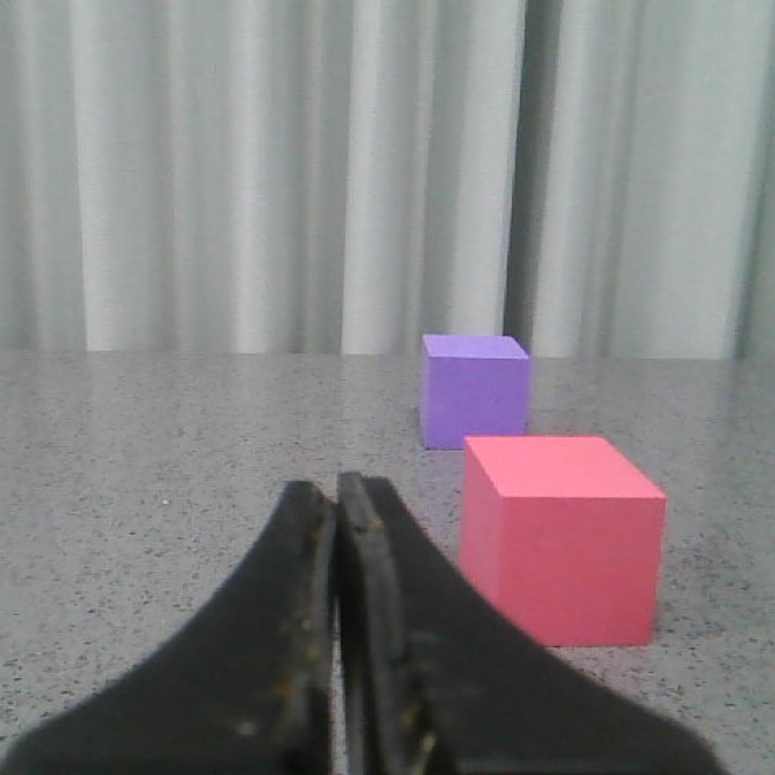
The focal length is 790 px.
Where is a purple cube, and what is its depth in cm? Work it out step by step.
Pixel: (473, 375)
Endpoints: (422, 391), (528, 393)
Size in the image = √((528 - 422)² + (393 - 391)²) = 106 px
Real size ≈ 6.5 cm
Depth = focal length × real size / size in the image = 790 × 6.5 / 106 = 48.4 cm
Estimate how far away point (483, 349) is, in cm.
50.0
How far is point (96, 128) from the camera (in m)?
0.676
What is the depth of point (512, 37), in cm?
66.4
